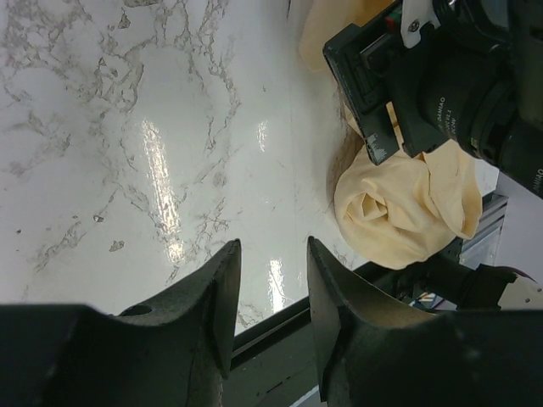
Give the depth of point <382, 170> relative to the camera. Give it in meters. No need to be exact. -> about 0.31 m
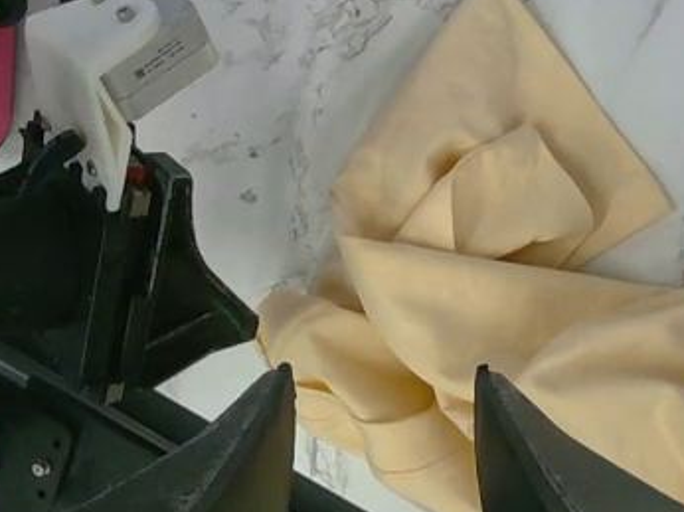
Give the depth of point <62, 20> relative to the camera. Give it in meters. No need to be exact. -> about 0.26 m
